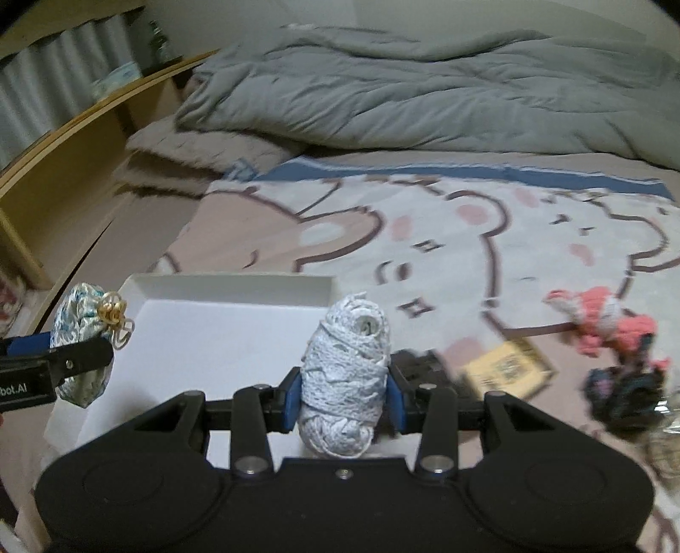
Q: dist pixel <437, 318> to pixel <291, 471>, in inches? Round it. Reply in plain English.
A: The Euclidean distance from pixel <437, 318> to pixel <291, 471> measures 11 in.
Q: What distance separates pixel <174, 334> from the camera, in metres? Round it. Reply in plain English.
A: Seen from the camera, pixel <174, 334> lies at a depth of 0.36 m.
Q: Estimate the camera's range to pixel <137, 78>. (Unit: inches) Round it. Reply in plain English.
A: Pixel <137, 78> appears at a camera distance of 26 in.
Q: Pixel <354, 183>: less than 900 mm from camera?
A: yes
